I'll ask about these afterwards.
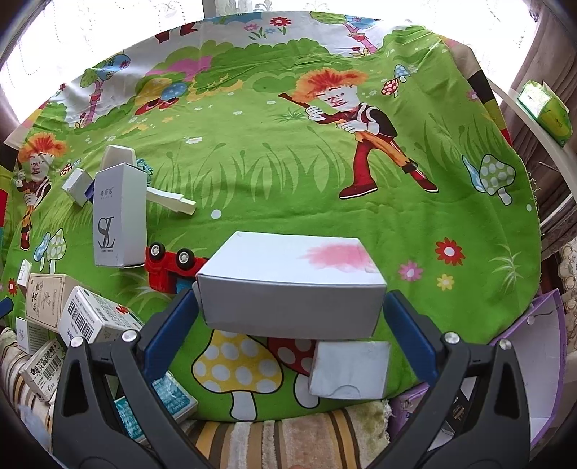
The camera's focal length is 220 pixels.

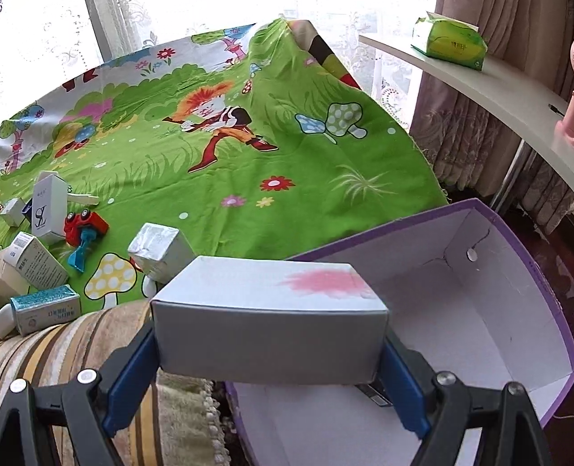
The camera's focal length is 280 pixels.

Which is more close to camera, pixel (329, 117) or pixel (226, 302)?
Pixel (226, 302) sits closer.

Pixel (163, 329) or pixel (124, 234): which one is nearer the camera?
Looks like pixel (163, 329).

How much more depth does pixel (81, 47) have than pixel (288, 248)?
Looks like 19.4 centimetres.

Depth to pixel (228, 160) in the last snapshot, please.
Somewhere near 33.7 centimetres.

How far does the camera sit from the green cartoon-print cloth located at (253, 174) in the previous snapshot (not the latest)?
21.3 centimetres from the camera.

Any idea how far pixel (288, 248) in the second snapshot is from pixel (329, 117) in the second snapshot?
~21.3 centimetres

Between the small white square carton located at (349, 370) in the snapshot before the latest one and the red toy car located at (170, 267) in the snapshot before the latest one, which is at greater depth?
The red toy car is the farther one.

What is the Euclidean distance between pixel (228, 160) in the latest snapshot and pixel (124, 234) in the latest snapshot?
It's about 15.7 centimetres.

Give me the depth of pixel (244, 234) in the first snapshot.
Somewhere near 15.4 centimetres.

